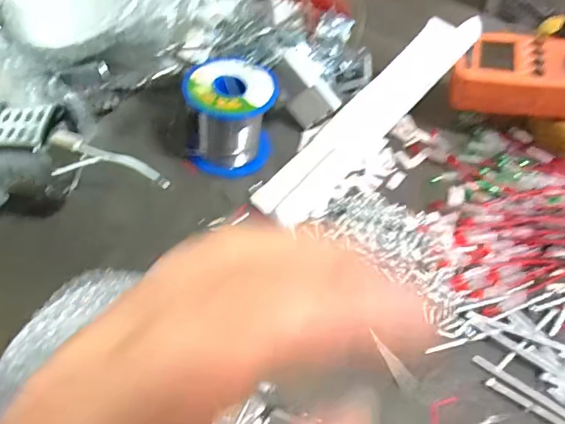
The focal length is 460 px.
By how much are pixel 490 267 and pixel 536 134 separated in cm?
14.9

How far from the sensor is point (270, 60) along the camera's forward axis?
0.352 meters

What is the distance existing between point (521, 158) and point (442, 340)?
7.14 inches

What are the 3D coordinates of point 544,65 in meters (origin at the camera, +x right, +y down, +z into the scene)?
(0.202, -0.113, 0.357)

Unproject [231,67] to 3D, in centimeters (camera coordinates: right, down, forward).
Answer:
(-3.8, -10.7, 34.0)

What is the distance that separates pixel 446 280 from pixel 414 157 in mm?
117

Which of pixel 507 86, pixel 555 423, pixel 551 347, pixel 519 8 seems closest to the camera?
pixel 555 423

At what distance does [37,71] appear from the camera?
351mm

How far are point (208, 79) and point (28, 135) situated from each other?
124 millimetres

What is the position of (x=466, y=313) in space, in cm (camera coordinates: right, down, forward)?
(11.6, 6.4, 29.1)

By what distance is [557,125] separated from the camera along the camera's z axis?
1.245ft

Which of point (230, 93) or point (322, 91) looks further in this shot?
point (322, 91)

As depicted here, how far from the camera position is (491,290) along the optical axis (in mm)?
301

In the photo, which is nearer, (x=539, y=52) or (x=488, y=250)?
(x=488, y=250)

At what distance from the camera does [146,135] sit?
383 millimetres

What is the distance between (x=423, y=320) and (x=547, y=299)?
9.0 cm

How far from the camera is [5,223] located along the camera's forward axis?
1.035 feet

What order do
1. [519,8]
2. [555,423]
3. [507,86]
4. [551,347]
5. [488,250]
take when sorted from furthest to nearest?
1. [519,8]
2. [507,86]
3. [488,250]
4. [551,347]
5. [555,423]

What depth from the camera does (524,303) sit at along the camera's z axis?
0.303m

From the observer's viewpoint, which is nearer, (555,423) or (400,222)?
(555,423)

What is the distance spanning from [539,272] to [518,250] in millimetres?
20

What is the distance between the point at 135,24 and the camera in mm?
346

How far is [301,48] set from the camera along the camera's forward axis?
1.121 ft
